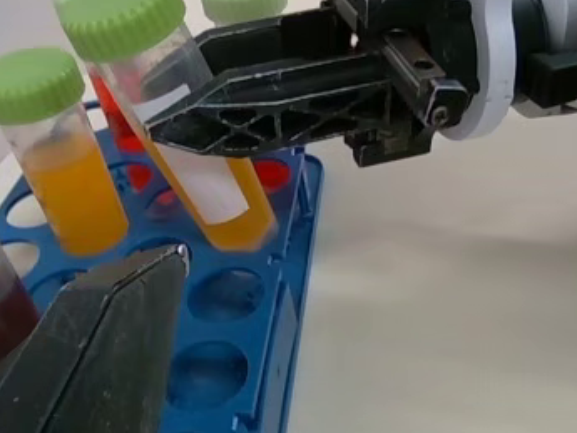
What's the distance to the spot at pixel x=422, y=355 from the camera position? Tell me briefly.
The depth at the spot at pixel x=422, y=355 is 0.260m.
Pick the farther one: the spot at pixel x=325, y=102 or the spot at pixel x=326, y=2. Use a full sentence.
Ranking the spot at pixel x=325, y=102 and the spot at pixel x=326, y=2 by depth, the farther comes out as the spot at pixel x=326, y=2.
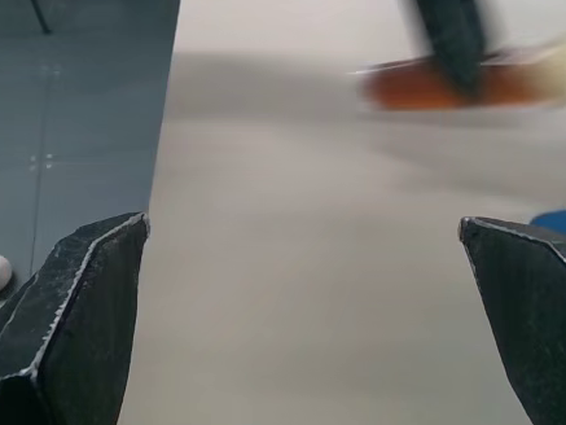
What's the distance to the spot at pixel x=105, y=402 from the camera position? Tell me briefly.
The depth at the spot at pixel x=105, y=402 is 0.074m.
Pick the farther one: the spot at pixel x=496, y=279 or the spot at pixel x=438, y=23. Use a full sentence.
Ranking the spot at pixel x=496, y=279 and the spot at pixel x=438, y=23 by depth, the farther comes out as the spot at pixel x=438, y=23.
